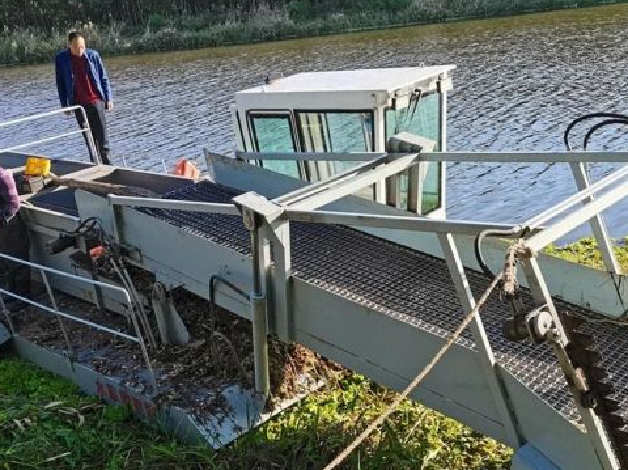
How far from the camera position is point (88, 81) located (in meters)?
10.3

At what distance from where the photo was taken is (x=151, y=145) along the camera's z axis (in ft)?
53.4

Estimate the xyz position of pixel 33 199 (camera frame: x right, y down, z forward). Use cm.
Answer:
(-278, -34, 783)

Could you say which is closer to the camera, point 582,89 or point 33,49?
point 582,89

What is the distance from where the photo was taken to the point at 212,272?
524 cm

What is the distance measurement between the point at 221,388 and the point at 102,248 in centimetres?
145

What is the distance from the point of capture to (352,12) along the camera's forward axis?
36.9m

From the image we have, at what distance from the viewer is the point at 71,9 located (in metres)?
40.5

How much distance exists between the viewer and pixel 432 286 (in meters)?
4.93

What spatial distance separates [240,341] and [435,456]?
1.80 metres

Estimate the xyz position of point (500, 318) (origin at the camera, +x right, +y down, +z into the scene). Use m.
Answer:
(1.16, 0.52, 4.65)

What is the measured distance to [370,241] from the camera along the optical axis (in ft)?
18.5

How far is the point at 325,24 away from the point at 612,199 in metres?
32.2

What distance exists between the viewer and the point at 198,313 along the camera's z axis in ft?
19.9

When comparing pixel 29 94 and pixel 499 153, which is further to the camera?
pixel 29 94

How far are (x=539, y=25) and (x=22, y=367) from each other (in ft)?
81.6

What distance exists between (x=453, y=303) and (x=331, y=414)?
4.44 feet

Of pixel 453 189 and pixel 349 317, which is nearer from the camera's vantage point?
pixel 349 317

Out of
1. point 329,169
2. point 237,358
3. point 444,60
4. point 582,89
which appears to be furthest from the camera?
point 444,60

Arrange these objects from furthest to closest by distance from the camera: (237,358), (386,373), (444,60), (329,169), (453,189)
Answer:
(444,60) > (453,189) > (329,169) > (237,358) > (386,373)

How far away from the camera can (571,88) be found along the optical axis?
55.9 feet

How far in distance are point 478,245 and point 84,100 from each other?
26.6 ft

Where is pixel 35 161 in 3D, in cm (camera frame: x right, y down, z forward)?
(-279, -72, 796)
